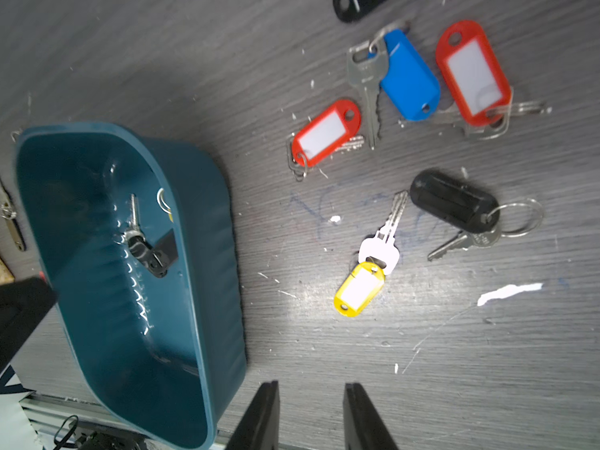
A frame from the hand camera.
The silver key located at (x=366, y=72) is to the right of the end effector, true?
Yep
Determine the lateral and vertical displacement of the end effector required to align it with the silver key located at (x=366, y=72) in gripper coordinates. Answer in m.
0.026 m to the right and 0.100 m up
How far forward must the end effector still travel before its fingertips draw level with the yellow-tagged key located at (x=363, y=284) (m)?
Approximately 0.094 m
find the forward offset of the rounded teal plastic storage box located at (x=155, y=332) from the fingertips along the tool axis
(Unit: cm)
Approximately 15.7 cm
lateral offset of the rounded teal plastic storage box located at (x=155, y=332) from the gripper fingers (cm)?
18.0 cm to the left
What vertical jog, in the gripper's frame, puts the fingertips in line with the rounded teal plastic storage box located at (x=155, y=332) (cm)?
12.6 cm down
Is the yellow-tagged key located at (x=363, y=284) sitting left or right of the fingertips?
Right
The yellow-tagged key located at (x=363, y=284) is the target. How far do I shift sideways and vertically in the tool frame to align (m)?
0.030 m to the right and 0.022 m down
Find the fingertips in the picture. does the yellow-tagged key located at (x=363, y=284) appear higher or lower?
Higher
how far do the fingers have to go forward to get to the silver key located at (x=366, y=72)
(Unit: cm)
Approximately 11.4 cm
